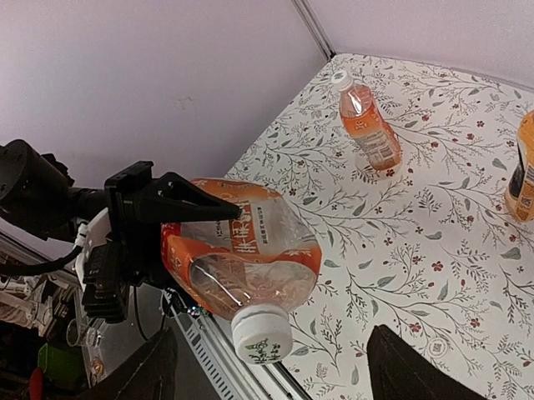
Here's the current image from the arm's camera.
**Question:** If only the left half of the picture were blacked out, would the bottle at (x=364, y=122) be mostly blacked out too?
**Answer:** no

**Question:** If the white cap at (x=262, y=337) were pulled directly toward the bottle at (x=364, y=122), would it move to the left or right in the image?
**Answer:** right

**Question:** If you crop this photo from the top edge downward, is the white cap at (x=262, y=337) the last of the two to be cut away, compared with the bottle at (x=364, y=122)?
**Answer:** yes

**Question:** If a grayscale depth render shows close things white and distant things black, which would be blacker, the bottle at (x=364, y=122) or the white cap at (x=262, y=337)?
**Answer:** the bottle

